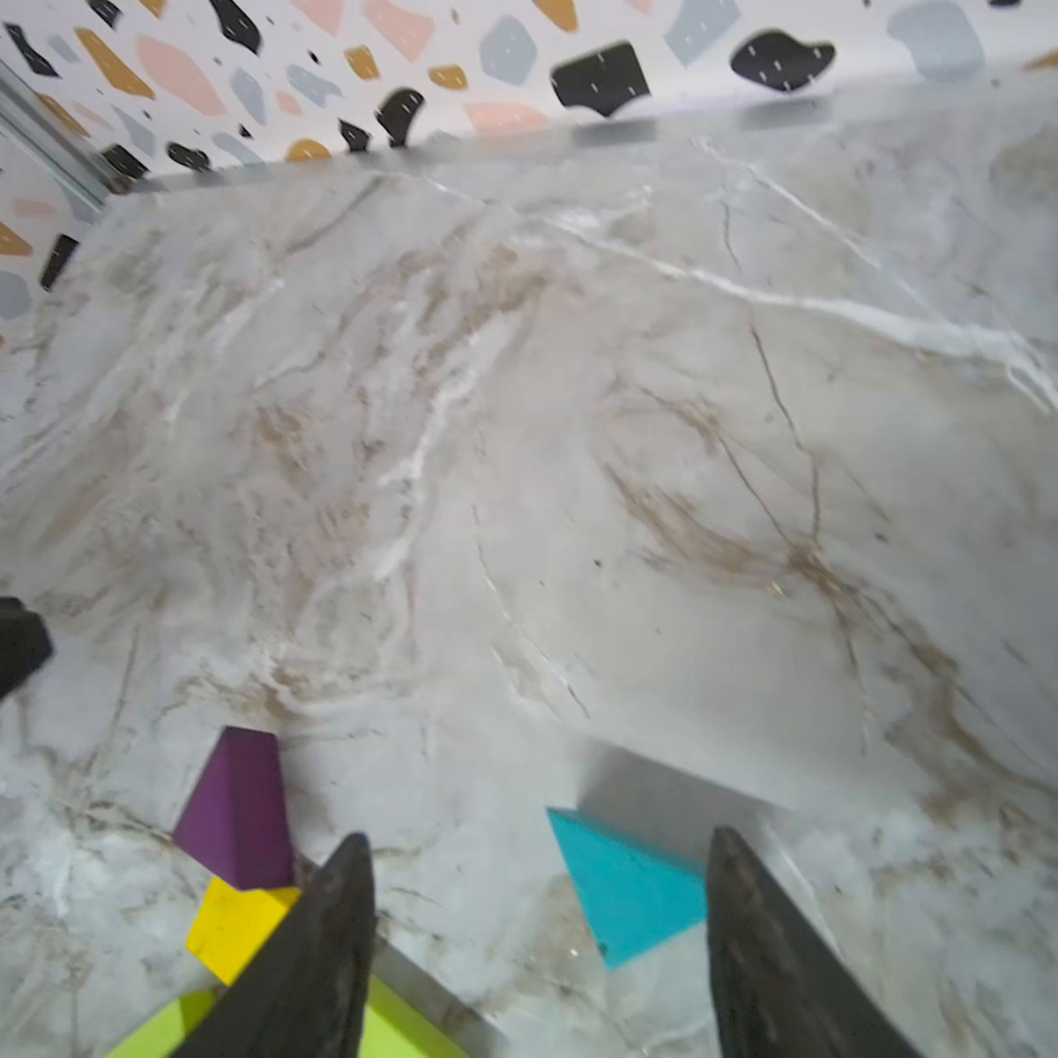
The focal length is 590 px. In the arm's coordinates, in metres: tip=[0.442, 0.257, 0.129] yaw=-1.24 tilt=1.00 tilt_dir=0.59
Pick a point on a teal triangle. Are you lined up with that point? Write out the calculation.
Teal triangle: at (637, 890)
Spot straight below the gripper: (651, 866)
Error right in the image ≈ -0.004 m
Error up in the image ≈ -0.006 m
Image right, in the arm's axes = (cos(yaw), sin(yaw)) = (cos(-1.24), sin(-1.24)) = (0.325, -0.946)
Image up, in the arm's axes = (-sin(yaw), cos(yaw)) = (0.946, 0.325)
Move = error right * image right + error up * image up = -0.004 * (0.325, -0.946) + (-0.006) * (0.946, 0.325) = (-0.007, 0.002) m
Goal = tip + move = (0.442, 0.257) + (-0.007, 0.002) = (0.435, 0.259) m
Distance to move = sqrt((-0.007)^2 + 0.002^2) = 0.007 m
Lined up (within 0.02 m)? 0.007 < 0.02, so yes
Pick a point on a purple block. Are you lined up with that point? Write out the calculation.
Purple block: at (232, 828)
Spot straight below the gripper: (651, 866)
Error right in the image ≈ -0.152 m
Error up in the image ≈ 0.009 m
Image right, in the arm's axes = (cos(yaw), sin(yaw)) = (cos(-1.24), sin(-1.24)) = (0.325, -0.946)
Image up, in the arm's axes = (-sin(yaw), cos(yaw)) = (0.946, 0.325)
Move = error right * image right + error up * image up = -0.152 * (0.325, -0.946) + 0.009 * (0.946, 0.325) = (-0.041, 0.147) m
Goal = tip + move = (0.442, 0.257) + (-0.041, 0.147) = (0.401, 0.404) m
Distance to move = sqrt((-0.041)^2 + 0.147^2) = 0.153 m
Lined up (within 0.02 m)? 0.153 >= 0.02, so no
